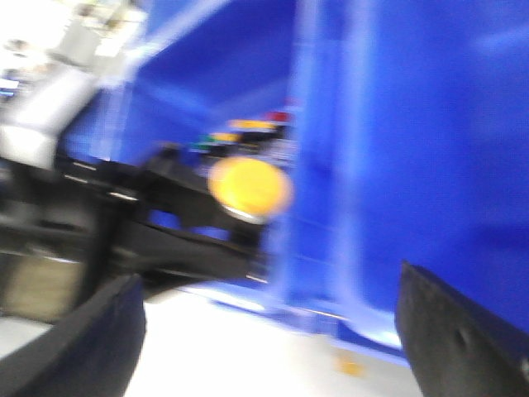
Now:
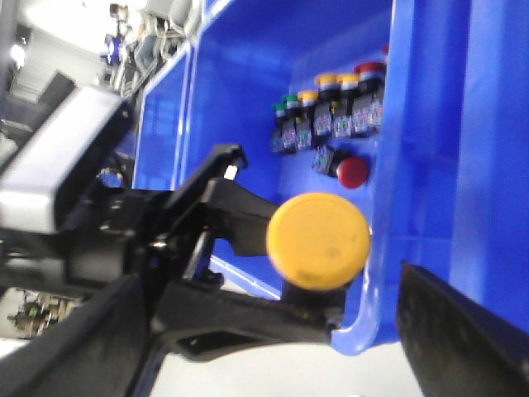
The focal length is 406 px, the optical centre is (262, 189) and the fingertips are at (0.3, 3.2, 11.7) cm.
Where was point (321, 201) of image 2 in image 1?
[260, 165]
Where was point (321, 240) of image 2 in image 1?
[259, 186]
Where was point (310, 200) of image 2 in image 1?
[253, 163]
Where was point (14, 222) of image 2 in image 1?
[14, 154]
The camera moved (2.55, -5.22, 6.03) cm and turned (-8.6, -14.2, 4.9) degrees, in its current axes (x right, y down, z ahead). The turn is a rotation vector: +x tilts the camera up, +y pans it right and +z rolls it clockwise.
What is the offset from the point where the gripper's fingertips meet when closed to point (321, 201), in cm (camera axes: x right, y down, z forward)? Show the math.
Match in image 1: (260, 165)
Lens distortion: small
With the camera's turn undone = (260, 165) rotated by (8.6, 14.2, -4.9) degrees = (359, 97)
Disparity in y = 97 - 201 = -104 px
Pixels from centre = 97 - 189 = -92 px
Depth = (focal length · move down - pixels from centre · move ahead) / disparity = (406 · (-5.22) - (-92) · 6.03) / (-104) = (-2119.32 - (-554.76)) / (-104) = -1564.56 / (-104) = 15.0 cm
Right of the camera = (x - centre x) · depth / focal length = (321 - 262) · 15.0 / 406 = 2.2 cm
Down from the camera = (y - centre y) · depth / focal length = (201 - 189) · 15.0 / 406 = 0.4 cm
Offset = (right, down, depth) - fingertips = (2.2, 0.4, 15.0) - (0.3, 3.2, 11.7) = (1.9, -2.8, 3.3) cm
Between the fingers? no
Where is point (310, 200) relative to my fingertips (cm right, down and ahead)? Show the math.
Match in image 1: (253, 163)
Lens distortion: small
With the camera's turn undone = (253, 163) rotated by (8.6, 14.2, -4.9) degrees = (351, 95)
Disparity in y = 95 - 200 = -105 px
Pixels from centre = 95 - 189 = -94 px
Depth = (focal length · move down - pixels from centre · move ahead) / disparity = (406 · (-5.22) - (-94) · 6.03) / (-105) = (-2119.32 - (-566.82)) / (-105) = -1552.5 / (-105) = 14.8 cm
Right of the camera = (x - centre x) · depth / focal length = (310 - 262) · 14.8 / 406 = 1.7 cm
Down from the camera = (y - centre y) · depth / focal length = (200 - 189) · 14.8 / 406 = 0.4 cm
Offset = (right, down, depth) - fingertips = (1.7, 0.4, 14.8) - (0.3, 3.2, 11.7) = (1.4, -2.8, 3.1) cm
Between the fingers? no
